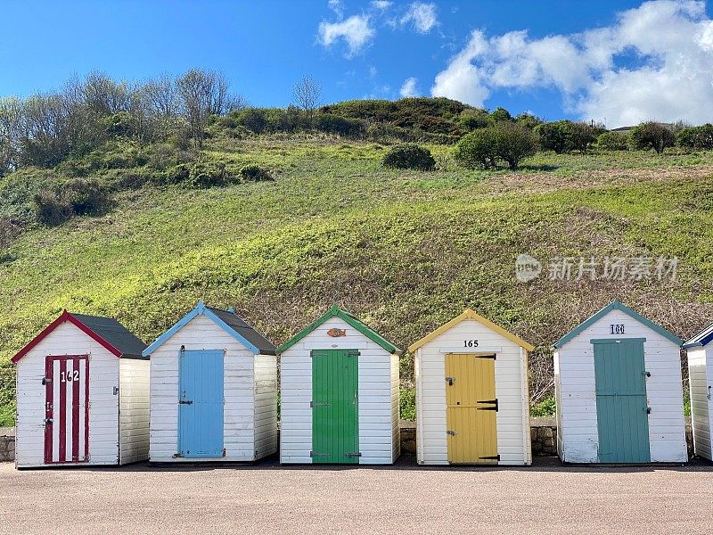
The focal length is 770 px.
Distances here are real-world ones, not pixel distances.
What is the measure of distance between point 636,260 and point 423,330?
892 cm

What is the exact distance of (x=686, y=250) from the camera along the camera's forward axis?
2723cm

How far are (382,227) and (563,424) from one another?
61.6 feet

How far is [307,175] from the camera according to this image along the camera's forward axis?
47625 mm

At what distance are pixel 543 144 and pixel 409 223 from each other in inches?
1235

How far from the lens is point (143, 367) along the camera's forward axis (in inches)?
598

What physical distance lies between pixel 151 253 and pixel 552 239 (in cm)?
1699

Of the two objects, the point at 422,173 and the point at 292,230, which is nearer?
the point at 292,230

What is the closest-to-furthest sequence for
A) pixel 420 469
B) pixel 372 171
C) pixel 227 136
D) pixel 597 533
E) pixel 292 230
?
pixel 597 533
pixel 420 469
pixel 292 230
pixel 372 171
pixel 227 136

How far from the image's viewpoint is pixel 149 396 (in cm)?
1508

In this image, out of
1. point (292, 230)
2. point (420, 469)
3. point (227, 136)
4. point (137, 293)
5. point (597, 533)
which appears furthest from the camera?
point (227, 136)

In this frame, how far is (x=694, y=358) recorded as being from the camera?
13766mm

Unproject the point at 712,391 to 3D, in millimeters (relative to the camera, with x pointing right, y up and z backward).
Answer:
(5996, -2094, -13047)

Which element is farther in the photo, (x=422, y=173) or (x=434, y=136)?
(x=434, y=136)

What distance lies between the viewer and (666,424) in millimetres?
13250

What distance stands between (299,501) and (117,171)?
145 ft

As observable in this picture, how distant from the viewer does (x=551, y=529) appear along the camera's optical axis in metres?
8.00

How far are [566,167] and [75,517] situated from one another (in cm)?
4117

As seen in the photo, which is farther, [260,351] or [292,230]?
[292,230]

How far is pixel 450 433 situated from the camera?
44.8 ft

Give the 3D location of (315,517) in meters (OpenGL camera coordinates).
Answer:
(-0.46, -2.84, -8.80)

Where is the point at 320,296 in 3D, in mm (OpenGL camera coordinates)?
(-1188, -953, -25500)

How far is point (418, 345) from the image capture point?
13727 mm
